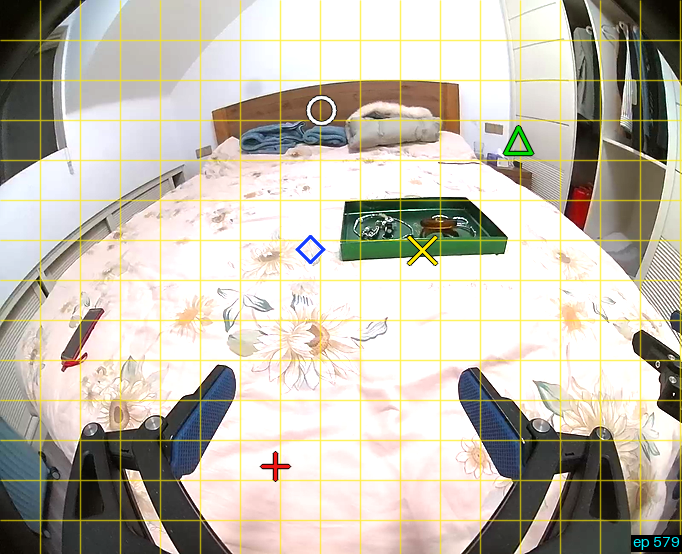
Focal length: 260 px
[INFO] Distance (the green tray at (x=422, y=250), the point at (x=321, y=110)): 1692 millimetres
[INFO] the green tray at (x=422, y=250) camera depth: 422 millimetres
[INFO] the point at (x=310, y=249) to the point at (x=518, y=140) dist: 2034 millimetres
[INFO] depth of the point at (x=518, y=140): 1473 millimetres
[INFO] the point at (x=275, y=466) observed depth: 189 millimetres
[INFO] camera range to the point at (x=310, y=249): 476 millimetres
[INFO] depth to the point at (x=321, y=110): 1554 millimetres
